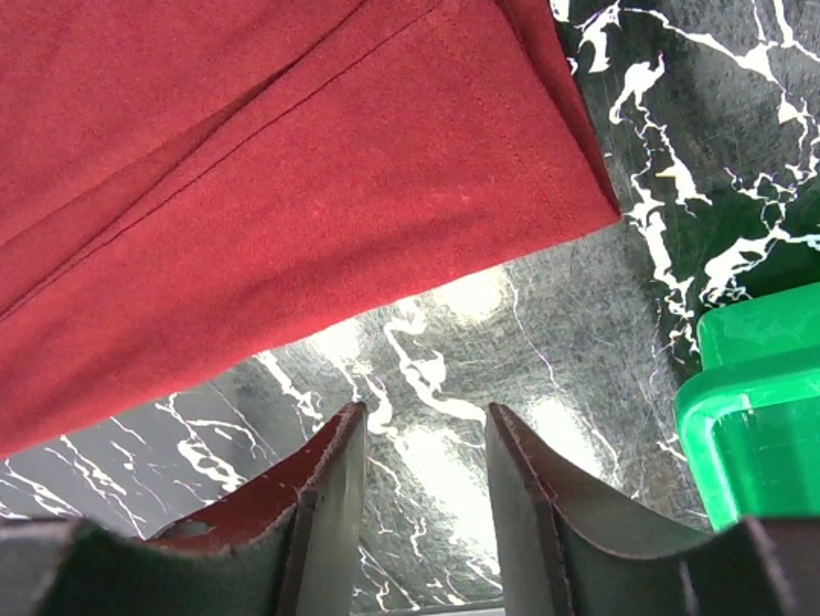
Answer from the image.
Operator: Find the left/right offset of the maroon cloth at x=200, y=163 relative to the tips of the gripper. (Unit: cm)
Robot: 8.9 cm left
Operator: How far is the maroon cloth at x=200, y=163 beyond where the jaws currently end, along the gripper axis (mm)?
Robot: 122 mm
